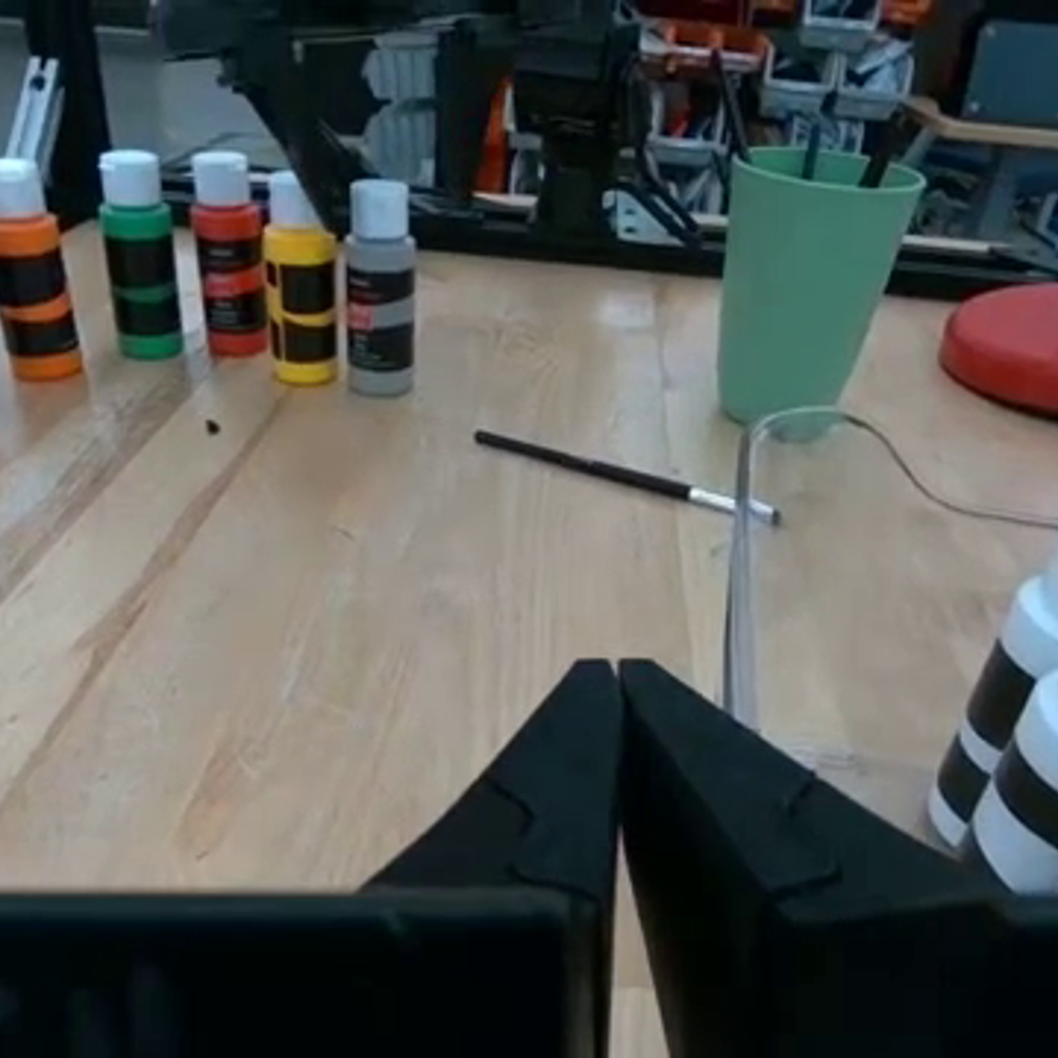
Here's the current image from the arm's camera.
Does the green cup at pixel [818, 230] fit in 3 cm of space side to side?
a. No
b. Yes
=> a
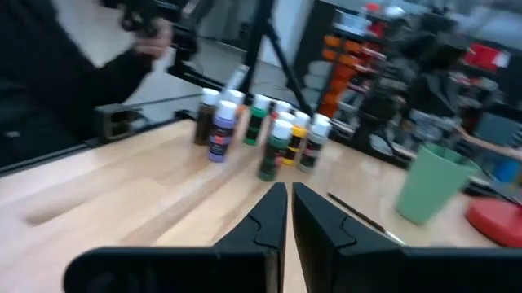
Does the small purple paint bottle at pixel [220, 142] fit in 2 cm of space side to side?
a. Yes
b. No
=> b
